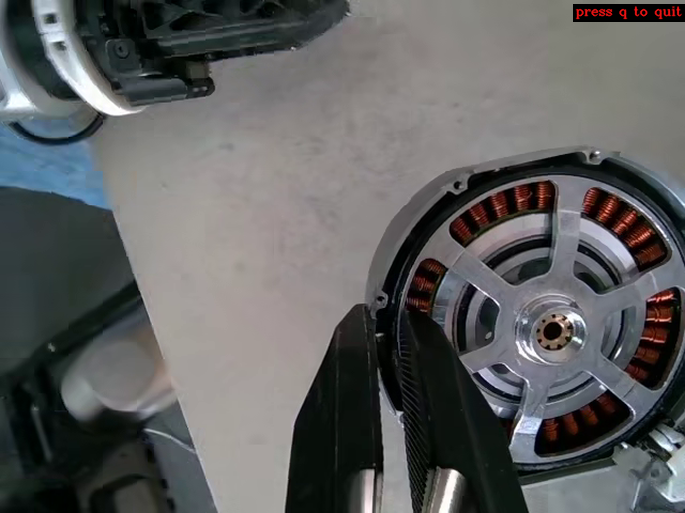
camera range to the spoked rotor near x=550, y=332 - 91 mm.
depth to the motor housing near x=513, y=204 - 93 mm.
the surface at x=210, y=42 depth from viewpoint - 144 mm.
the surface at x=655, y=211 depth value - 90 mm.
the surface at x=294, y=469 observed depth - 62 mm.
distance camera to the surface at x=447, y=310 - 94 mm.
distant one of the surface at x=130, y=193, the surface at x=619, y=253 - The surface at x=130, y=193.
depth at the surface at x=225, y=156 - 233 mm.
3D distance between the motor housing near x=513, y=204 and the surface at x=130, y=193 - 227 mm.
